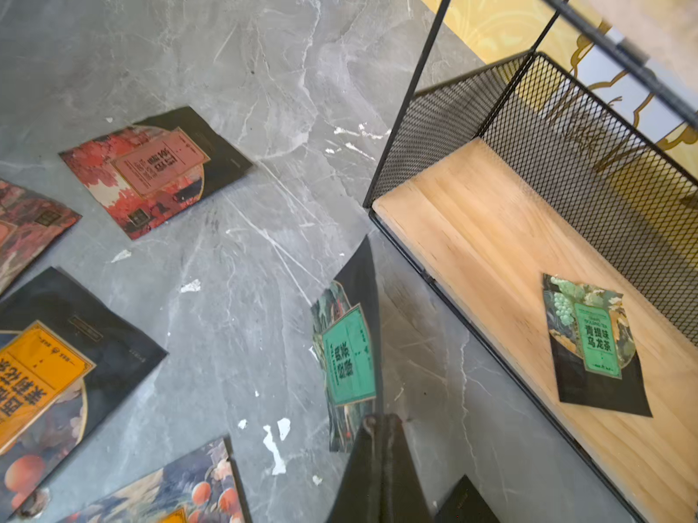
the point at (x=446, y=441) depth from viewpoint:
17.3 centimeters
camera depth of the point at (x=567, y=335):
20.6 centimeters
z offset the point at (x=72, y=55) from the point at (x=478, y=360):
5.3 centimeters
the point at (x=567, y=377) distance to camera:
19.2 centimeters
camera depth of the point at (x=149, y=23):
28.7 centimeters
Euclidean distance the point at (x=175, y=359) to the point at (x=72, y=55):
25.3 centimeters
straight-line distance the point at (x=478, y=360) to the point at (x=567, y=377):
6.1 centimeters
the point at (x=175, y=359) distance from lens:
16.8 centimeters
